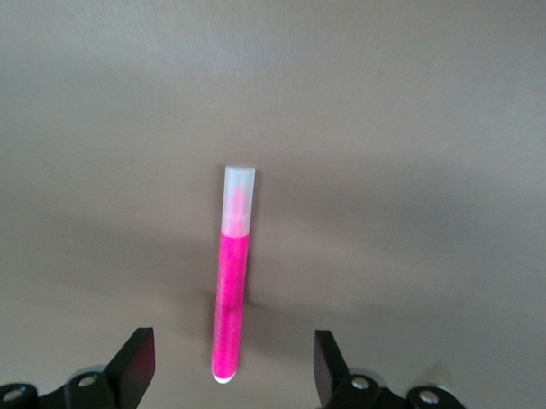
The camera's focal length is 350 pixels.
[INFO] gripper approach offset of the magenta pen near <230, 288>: 0.034 meters.
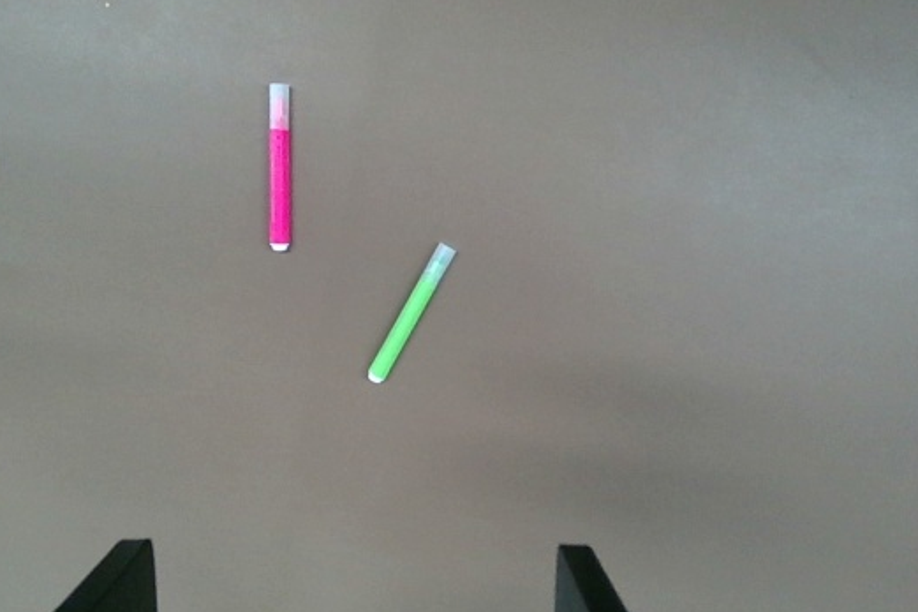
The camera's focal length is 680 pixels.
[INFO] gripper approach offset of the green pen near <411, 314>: 0.420 meters.
